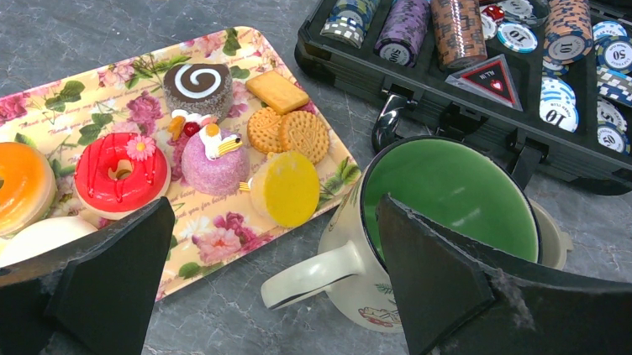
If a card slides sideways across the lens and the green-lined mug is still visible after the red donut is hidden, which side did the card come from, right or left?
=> left
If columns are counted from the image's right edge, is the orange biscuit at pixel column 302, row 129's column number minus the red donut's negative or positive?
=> negative
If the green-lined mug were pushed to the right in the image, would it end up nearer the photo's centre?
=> no
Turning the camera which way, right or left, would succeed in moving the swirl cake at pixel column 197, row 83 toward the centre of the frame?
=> left
